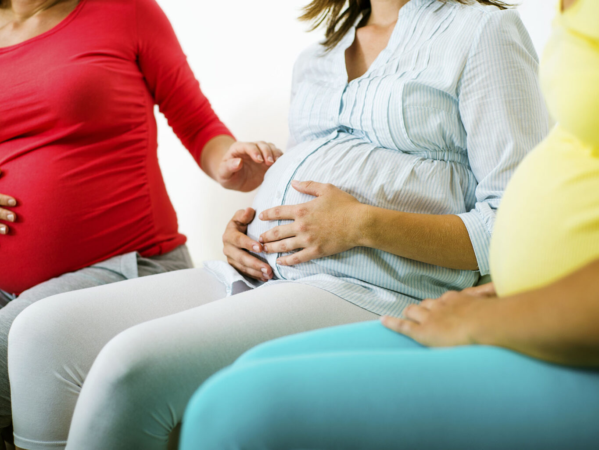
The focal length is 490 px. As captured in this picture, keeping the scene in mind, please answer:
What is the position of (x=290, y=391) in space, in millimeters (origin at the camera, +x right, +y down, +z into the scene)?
(-8, 149, 439)

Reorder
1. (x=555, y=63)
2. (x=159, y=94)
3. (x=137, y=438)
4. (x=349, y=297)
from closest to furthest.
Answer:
(x=555, y=63) < (x=137, y=438) < (x=349, y=297) < (x=159, y=94)

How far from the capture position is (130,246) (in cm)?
116

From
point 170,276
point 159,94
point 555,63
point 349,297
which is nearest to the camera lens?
point 555,63

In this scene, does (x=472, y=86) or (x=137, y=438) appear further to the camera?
(x=472, y=86)

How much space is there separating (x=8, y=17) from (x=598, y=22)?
52.4 inches

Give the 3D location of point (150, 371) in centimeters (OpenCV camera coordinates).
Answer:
(-19, 18, 61)

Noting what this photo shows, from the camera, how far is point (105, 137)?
1.16 meters

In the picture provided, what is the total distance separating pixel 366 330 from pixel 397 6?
2.66 feet

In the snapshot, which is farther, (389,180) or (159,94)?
(159,94)

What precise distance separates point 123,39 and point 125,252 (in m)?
0.53

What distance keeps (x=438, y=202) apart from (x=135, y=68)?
2.76ft

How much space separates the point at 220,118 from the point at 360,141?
845 mm

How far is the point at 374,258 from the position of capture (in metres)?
0.83

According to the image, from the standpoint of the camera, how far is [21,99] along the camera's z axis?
1102 mm

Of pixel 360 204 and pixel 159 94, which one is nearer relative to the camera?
pixel 360 204

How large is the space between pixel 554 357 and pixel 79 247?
97 cm

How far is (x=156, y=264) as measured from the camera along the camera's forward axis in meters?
1.16

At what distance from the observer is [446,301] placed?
0.57 meters

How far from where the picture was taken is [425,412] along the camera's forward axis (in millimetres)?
436

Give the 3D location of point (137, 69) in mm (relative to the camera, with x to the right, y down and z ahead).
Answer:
(-419, -402, 1255)

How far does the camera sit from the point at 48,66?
3.68 feet

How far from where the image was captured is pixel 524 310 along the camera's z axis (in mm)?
455
